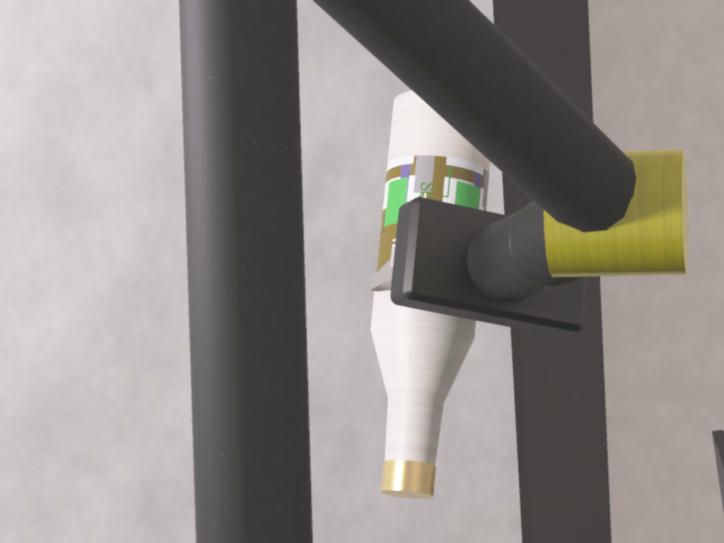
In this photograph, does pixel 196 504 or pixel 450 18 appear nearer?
pixel 196 504

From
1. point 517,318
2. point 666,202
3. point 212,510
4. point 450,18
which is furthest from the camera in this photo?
point 517,318

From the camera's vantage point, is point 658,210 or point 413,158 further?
point 413,158

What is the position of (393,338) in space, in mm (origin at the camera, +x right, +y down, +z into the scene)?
(18, 38, 1141)

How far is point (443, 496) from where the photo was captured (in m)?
1.87

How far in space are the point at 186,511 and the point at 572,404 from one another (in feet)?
5.80

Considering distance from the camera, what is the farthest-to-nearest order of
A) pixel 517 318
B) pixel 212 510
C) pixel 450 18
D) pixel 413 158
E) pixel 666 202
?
pixel 413 158, pixel 517 318, pixel 666 202, pixel 450 18, pixel 212 510

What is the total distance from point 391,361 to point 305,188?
598 mm

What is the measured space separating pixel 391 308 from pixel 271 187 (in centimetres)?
39.0

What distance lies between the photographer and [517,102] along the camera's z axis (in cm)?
87.4

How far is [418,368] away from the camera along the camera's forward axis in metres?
1.14

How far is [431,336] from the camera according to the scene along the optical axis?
1.14 meters

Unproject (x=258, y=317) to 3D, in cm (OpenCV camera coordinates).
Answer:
(-3.9, 1.7, 76.0)

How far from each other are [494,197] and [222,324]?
1107mm

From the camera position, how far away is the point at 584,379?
340.9 cm

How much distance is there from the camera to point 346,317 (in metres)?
1.77

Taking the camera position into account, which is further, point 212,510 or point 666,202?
point 666,202

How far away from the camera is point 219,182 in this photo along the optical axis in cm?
75.9

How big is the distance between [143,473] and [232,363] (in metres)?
0.93

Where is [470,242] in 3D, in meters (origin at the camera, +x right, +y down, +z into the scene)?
(0.058, -0.015, 1.071)

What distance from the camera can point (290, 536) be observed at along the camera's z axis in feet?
2.52

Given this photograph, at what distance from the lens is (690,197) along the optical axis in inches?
132.63

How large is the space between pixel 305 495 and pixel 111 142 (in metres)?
0.87
